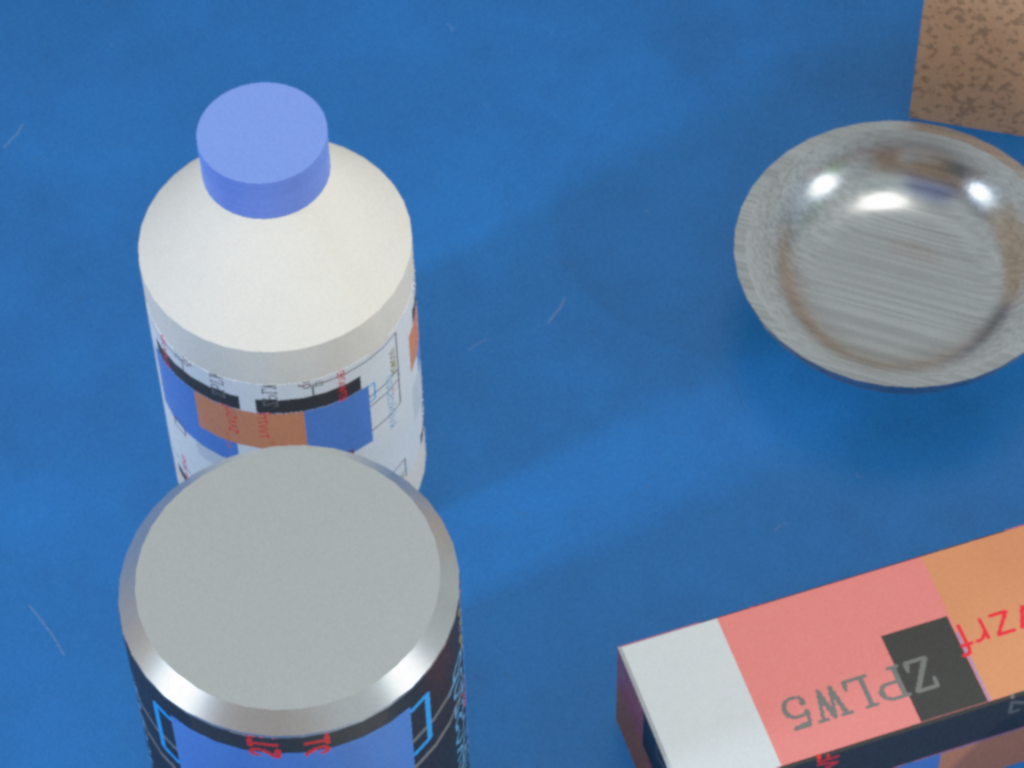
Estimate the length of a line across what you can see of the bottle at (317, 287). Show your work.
Physical size: about 6.4 cm
Endpoints: (145, 298), (414, 281)
Size in pixels = sqrt((414 - 145)^2 + (298 - 281)^2) = 270 px
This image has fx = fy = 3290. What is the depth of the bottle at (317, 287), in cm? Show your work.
Depth = focal length * physical size / size in pixels = 3290 * 6.4 / 270 = 78.0 cm
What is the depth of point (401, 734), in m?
0.709
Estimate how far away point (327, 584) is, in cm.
70.8
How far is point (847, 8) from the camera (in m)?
0.947
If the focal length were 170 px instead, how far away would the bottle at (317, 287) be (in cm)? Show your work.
Depth = focal length * physical size / size in pixels = 170 * 6.4 / 270 = 4.0 cm
